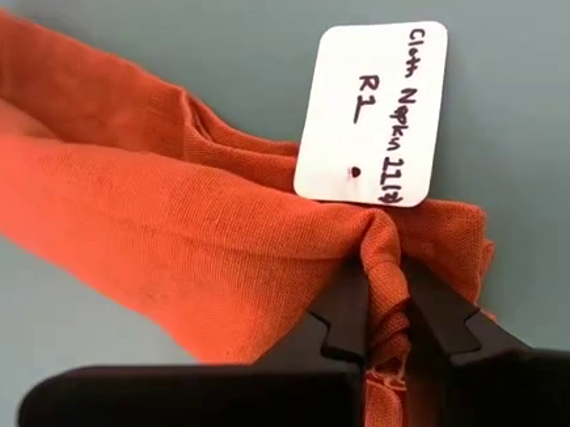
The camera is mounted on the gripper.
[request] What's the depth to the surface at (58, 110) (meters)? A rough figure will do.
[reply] 0.16
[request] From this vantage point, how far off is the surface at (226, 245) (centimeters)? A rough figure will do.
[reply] 11
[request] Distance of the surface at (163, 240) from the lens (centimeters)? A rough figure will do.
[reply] 12
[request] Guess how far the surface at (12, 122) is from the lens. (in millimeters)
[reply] 155
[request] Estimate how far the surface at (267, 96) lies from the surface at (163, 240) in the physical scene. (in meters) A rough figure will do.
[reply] 0.05
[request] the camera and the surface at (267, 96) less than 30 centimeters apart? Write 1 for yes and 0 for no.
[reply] 1
